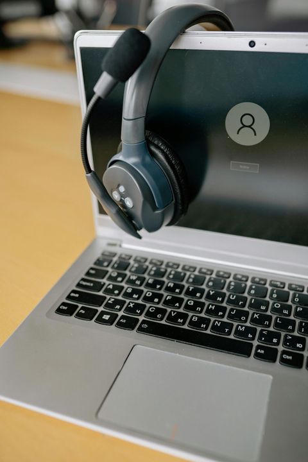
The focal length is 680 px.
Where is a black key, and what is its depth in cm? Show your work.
Position in the image: (196, 337)
Opposite edges: (138, 326), (251, 350)
Apparent size = sqrt((251 - 138)**2 + (350 - 326)**2) = 116 px
True size ~ 9.0 cm
Depth = focal length * true size / apparent size = 680 * 9.0 / 116 = 52.8 cm
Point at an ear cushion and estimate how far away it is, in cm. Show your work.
Position in the image: (171, 172)
Opposite edges: (151, 131), (185, 212)
Apparent size = sqrt((185 - 151)**2 + (212 - 131)**2) = 88 px
True size ~ 7.2 cm
Depth = focal length * true size / apparent size = 680 * 7.2 / 88 = 55.6 cm
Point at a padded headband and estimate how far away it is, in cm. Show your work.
Position in the image: (154, 59)
Opposite edges: (121, 136), (196, 3)
Apparent size = sqrt((196 - 121)**2 + (136 - 3)**2) = 153 px
True size ~ 11.6 cm
Depth = focal length * true size / apparent size = 680 * 11.6 / 153 = 51.6 cm
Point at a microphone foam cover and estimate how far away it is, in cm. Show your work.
Position in the image: (126, 54)
Opposite edges: (111, 76), (142, 33)
Apparent size = sqrt((142 - 111)**2 + (76 - 33)**2) = 53 px
True size ~ 3.7 cm
Depth = focal length * true size / apparent size = 680 * 3.7 / 53 = 47.5 cm
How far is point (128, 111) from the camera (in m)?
0.52
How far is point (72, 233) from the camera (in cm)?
68.9
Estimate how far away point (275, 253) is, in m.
0.60
